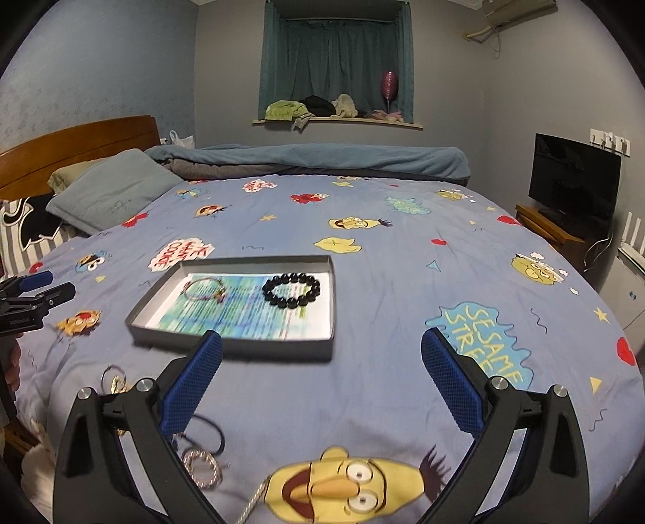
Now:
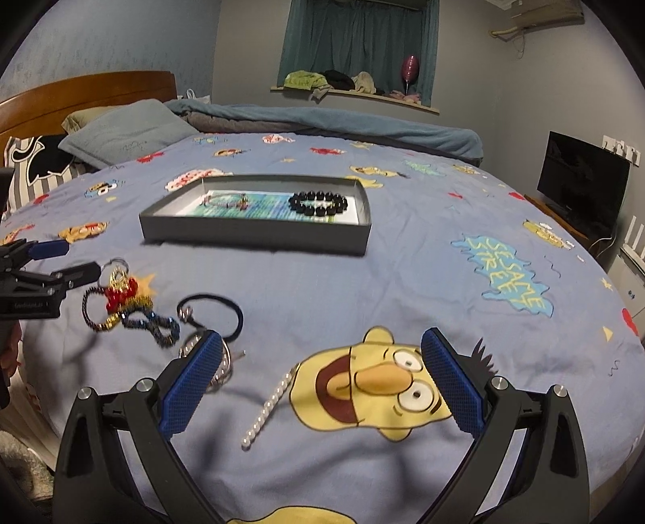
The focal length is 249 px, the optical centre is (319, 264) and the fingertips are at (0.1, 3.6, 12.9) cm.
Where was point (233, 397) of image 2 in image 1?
[225, 495]
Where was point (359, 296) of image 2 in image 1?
[320, 416]
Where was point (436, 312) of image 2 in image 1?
[391, 427]
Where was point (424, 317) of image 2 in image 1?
[378, 435]
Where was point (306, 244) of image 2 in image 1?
[275, 356]
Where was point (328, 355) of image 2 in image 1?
[293, 468]
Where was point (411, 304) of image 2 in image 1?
[367, 423]
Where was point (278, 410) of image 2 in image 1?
[258, 507]
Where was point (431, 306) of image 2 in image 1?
[387, 421]
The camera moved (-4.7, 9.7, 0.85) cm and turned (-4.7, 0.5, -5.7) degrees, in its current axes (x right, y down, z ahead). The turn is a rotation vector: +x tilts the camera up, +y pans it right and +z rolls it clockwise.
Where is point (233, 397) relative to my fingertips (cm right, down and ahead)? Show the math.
In image 1: (225, 495)
Lens distortion: too large to triangulate
Estimated depth ~ 14.0 cm
Right of the camera ~ -5.7 cm
Down from the camera ~ 8.8 cm
Offset = (right, down, depth) - fingertips = (-5.7, 8.8, 14.0) - (0.1, 3.6, 12.9) = (-5.8, 5.2, 1.1) cm
Between the fingers? no
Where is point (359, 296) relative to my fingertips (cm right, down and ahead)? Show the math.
In image 1: (320, 416)
Lens distortion: too large to triangulate
Estimated depth ~ 20.2 cm
Right of the camera = (x - centre x) * depth / focal length = (359 - 319) * 20.2 / 249 = 3.2 cm
Down from the camera = (y - centre y) * depth / focal length = (296 - 264) * 20.2 / 249 = 2.6 cm
Offset = (right, down, depth) - fingertips = (3.2, 2.6, 20.2) - (0.1, 3.6, 12.9) = (3.1, -1.0, 7.3) cm
Between the fingers? no
